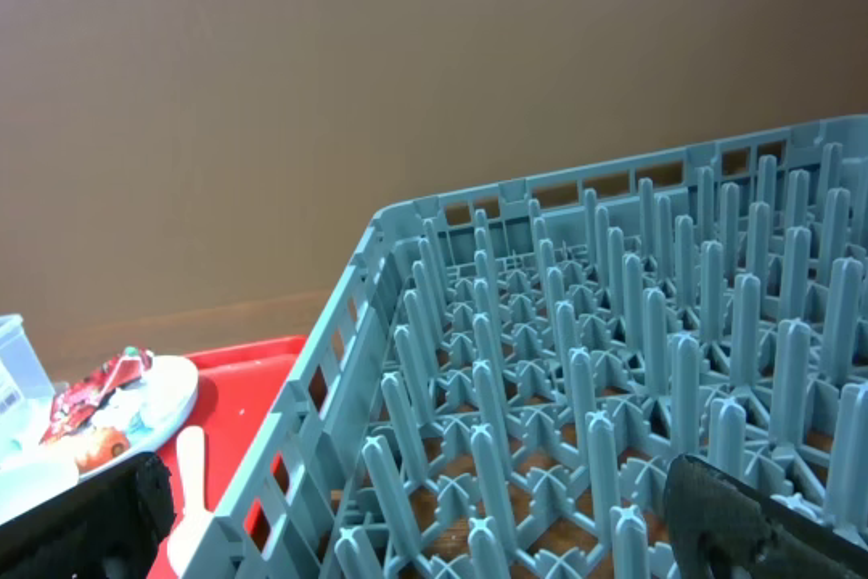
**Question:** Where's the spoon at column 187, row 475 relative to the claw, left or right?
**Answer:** Confirmed: left.

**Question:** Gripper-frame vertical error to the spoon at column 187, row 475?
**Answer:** Move 22.3 cm down.

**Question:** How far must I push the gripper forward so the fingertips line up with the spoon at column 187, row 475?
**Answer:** 22.8 cm ahead.

